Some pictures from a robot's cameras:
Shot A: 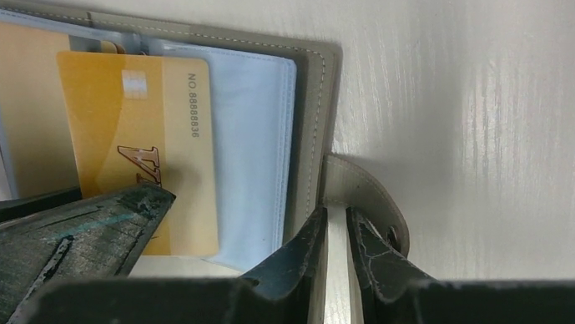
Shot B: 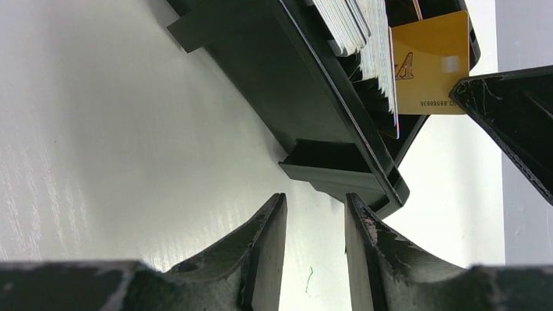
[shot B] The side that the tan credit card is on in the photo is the right.
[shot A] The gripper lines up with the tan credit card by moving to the left.
